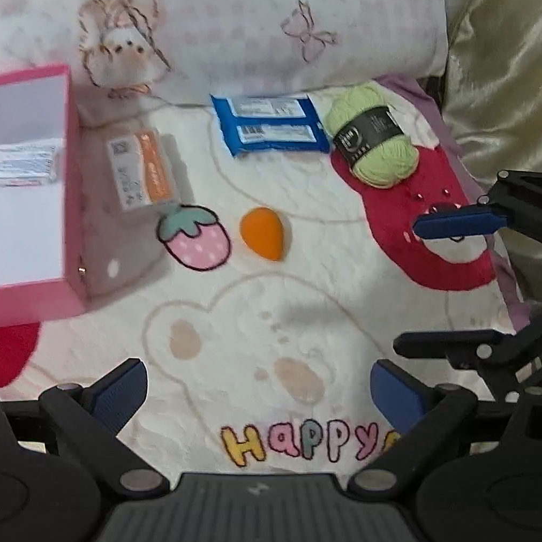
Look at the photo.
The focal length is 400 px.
Which half, bottom or top, does the green yarn ball at 392,162 occupy after the frame is given a three-quarter turn anticlockwise?
Answer: bottom
A sideways reach starts at the green yarn ball at 392,162 and ends at the orange label at 157,186. Which image direction is that, right or left?
Answer: left
Which direction would be a mistaken instruction for sliding from the orange egg-shaped sponge at 261,229 over to the orange label at 157,186 in this image, left or right?
Answer: right
